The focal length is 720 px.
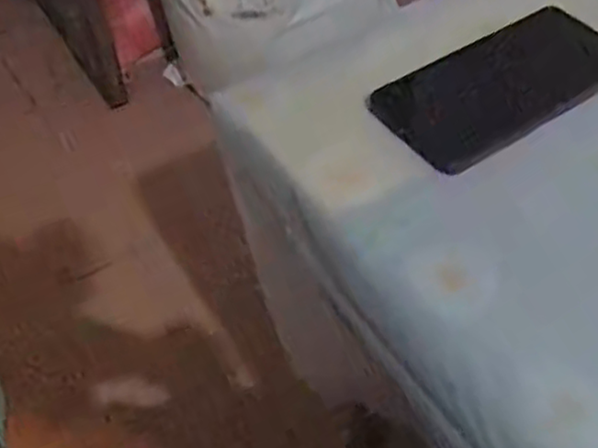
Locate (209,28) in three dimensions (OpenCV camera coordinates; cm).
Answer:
(-13.0, -28.9, 108.1)

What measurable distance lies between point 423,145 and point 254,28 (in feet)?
2.28

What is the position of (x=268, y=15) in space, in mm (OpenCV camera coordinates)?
(-43, -298, 1042)

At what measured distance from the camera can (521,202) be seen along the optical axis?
0.39 metres

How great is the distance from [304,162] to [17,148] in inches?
26.67

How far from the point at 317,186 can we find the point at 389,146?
0.05 meters

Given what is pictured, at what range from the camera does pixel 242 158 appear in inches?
17.13

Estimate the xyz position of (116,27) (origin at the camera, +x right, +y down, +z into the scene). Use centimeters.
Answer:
(-30.2, -32.6, 122.6)

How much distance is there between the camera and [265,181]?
16.50 inches

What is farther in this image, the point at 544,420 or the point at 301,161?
the point at 301,161

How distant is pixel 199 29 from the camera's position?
109.6 cm

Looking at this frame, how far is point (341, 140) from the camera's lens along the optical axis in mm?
427

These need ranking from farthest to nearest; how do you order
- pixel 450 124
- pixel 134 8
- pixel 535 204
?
1. pixel 134 8
2. pixel 450 124
3. pixel 535 204

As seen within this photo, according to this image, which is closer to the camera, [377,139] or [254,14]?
[377,139]

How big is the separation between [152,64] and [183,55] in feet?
0.48

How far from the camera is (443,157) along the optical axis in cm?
41.4

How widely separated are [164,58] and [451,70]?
2.956 ft

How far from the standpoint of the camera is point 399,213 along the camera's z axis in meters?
0.39

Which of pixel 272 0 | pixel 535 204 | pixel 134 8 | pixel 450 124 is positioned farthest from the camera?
pixel 134 8

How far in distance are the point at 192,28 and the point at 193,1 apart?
7.1 cm

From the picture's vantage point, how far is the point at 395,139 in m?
0.42

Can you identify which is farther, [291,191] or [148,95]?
[148,95]

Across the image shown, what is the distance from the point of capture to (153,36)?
124.2cm
